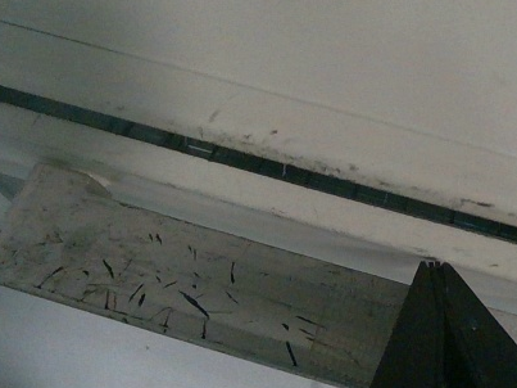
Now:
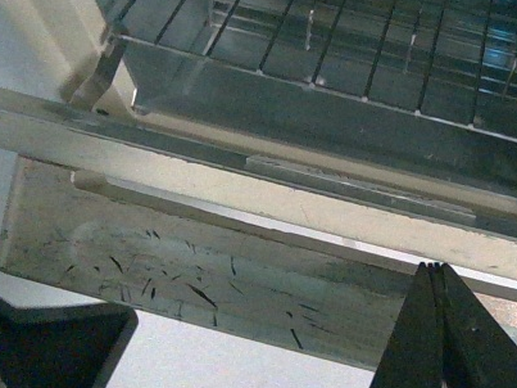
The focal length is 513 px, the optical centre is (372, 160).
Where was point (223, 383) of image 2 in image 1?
out of view
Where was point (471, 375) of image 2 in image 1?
on the gripper
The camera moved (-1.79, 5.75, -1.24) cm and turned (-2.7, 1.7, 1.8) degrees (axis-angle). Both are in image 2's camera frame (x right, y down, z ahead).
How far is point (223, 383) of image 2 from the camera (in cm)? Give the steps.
Same point in image 1: out of view, so can't triangulate
Depth by eye ~ 24.6 cm
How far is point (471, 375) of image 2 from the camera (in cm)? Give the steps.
Same point in image 1: it moves with the camera, so can't triangulate
Depth by eye ~ 7.0 cm
